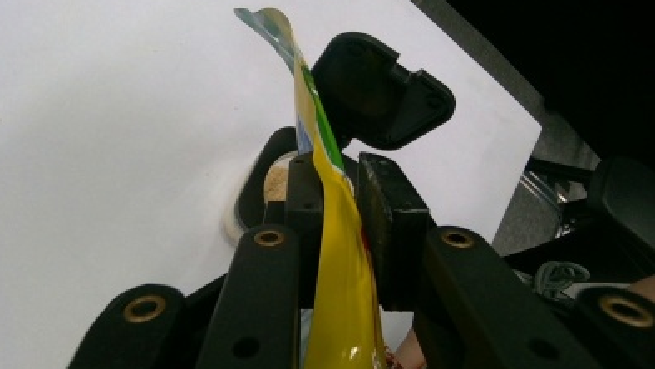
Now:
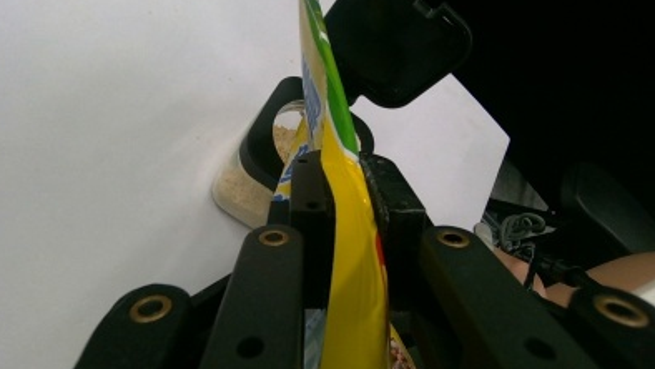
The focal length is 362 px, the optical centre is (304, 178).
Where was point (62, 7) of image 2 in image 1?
[74, 60]
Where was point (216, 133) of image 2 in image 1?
[224, 167]
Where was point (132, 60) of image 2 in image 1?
[141, 104]
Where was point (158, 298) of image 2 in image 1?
on the gripper
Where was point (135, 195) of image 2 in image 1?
[153, 236]
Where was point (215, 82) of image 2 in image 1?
[221, 113]
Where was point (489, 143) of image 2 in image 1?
[516, 137]
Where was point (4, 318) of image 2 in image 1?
[55, 354]
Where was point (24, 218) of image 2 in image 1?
[61, 268]
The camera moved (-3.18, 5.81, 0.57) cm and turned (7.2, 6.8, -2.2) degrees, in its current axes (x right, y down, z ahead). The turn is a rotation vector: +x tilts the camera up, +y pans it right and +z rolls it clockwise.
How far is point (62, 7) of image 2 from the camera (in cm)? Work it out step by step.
In image 1: (74, 60)
Lens distortion: small
Without the rotation = (74, 60) rotated by (-7.2, -6.8, 2.2) degrees = (23, 91)
Disparity in y = 91 - 7 = 84 px
Pixels from centre = 91 - 178 = -87 px
Depth = (focal length · move down - pixels from centre · move ahead) / disparity = (362 · 5.81 - (-87) · 0.57) / 84 = (2103.22 - (-49.59)) / 84 = 2152.81 / 84 = 25.6 cm
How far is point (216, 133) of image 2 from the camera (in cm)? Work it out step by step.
In image 1: (224, 167)
Lens distortion: small
Without the rotation = (224, 167) rotated by (-7.2, -6.8, 2.2) degrees = (177, 209)
Disparity in y = 209 - 133 = 76 px
Pixels from centre = 209 - 178 = 31 px
Depth = (focal length · move down - pixels from centre · move ahead) / disparity = (362 · 5.81 - 31 · 0.57) / 76 = (2103.22 - 17.67) / 76 = 2085.55 / 76 = 27.4 cm
